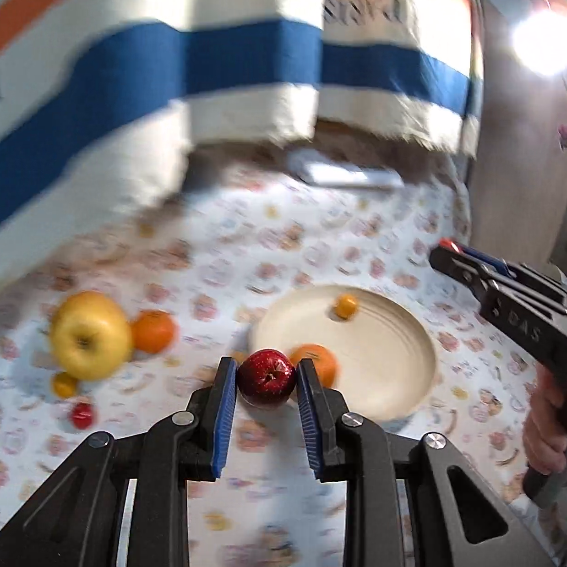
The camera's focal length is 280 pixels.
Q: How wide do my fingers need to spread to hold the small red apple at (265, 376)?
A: Maybe 2.5 cm.
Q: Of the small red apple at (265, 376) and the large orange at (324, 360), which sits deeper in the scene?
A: The large orange lies farther out.
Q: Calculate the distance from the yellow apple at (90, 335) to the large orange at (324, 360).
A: Looks like 20.5 cm.
